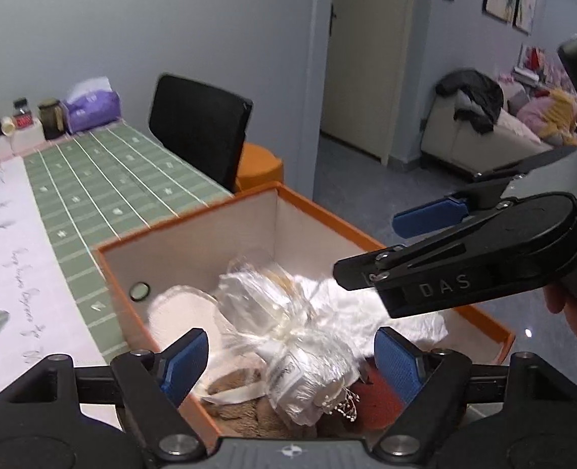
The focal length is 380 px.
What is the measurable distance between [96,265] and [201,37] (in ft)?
3.00

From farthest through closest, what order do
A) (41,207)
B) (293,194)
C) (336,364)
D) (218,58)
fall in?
1. (218,58)
2. (41,207)
3. (293,194)
4. (336,364)

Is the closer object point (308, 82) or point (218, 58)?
point (218, 58)

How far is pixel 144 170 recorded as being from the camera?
686mm

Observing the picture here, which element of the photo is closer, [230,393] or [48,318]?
[230,393]

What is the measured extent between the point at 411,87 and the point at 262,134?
132.6 cm

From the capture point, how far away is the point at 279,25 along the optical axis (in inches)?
49.17

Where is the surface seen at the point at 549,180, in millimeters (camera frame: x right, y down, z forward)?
(116, -25, 137)

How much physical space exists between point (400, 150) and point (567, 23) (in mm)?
2942

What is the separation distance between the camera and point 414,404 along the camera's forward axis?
72 millimetres

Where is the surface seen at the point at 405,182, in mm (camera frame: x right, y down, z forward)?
(778, -350, 2422)

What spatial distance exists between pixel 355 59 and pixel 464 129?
2.971 ft

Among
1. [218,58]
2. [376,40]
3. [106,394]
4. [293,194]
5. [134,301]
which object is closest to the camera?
[106,394]

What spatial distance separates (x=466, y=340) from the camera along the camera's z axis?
282mm

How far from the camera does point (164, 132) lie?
2.872ft

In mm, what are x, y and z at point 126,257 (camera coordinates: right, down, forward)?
(-151, 21, 330)

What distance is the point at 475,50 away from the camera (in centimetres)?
244.4

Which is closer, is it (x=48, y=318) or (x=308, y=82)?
(x=48, y=318)

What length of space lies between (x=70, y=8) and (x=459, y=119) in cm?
230.2

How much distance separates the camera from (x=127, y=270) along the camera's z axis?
13.28 inches

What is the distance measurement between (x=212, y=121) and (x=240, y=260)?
396 millimetres

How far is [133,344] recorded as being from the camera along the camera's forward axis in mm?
315

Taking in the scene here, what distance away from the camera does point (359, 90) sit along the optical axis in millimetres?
2540
